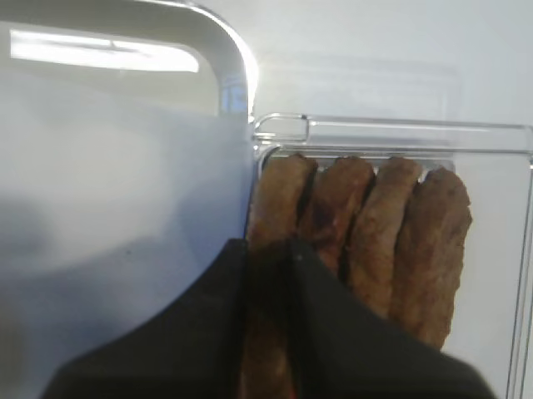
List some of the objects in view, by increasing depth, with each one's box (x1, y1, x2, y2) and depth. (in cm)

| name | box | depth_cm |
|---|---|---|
| brown sausage | [348, 158, 421, 318] | 14.1 |
| brown sausage | [299, 157, 374, 275] | 14.3 |
| brown sausage | [389, 169, 472, 348] | 15.0 |
| clear plastic container | [0, 0, 533, 399] | 17.5 |

